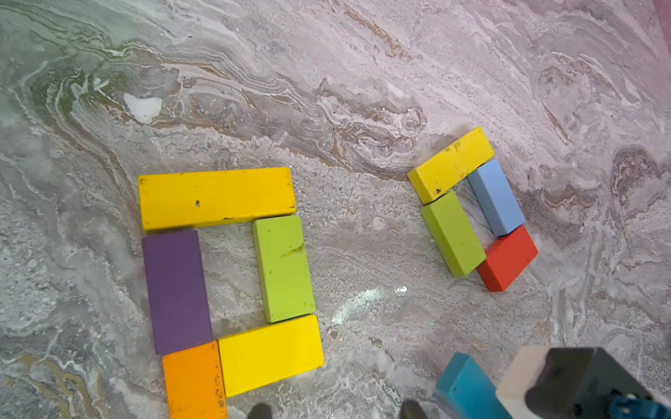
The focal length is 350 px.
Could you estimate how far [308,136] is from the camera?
0.267m

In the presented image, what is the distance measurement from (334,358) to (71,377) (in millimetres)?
147

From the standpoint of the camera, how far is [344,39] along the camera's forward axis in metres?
0.301

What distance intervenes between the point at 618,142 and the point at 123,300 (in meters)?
0.545

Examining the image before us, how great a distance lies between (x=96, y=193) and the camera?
0.203m

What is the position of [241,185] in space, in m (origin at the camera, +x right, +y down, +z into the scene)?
(-0.059, -0.014, 0.222)

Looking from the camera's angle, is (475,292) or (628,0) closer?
(475,292)

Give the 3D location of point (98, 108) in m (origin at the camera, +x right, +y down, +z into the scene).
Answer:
(-0.142, -0.056, 0.213)

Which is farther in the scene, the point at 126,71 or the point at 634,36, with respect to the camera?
the point at 634,36

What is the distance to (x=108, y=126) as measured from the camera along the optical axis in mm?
214

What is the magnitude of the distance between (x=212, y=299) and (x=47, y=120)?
0.133 m

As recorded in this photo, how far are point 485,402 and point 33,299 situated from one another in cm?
27.5

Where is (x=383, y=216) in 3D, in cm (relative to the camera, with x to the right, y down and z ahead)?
(3.8, 0.5, 27.8)

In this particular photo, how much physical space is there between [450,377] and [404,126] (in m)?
0.188

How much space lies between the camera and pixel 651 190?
44.4 cm

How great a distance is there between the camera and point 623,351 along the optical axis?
35.6cm

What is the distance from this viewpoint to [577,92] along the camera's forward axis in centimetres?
42.5

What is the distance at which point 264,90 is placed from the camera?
26.1 centimetres

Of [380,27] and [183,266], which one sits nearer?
[183,266]

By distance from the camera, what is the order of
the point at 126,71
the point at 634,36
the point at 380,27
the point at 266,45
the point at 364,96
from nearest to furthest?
the point at 126,71 → the point at 266,45 → the point at 364,96 → the point at 380,27 → the point at 634,36

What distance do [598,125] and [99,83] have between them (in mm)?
508

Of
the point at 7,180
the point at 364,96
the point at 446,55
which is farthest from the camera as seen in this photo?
the point at 446,55

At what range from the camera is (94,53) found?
220 mm
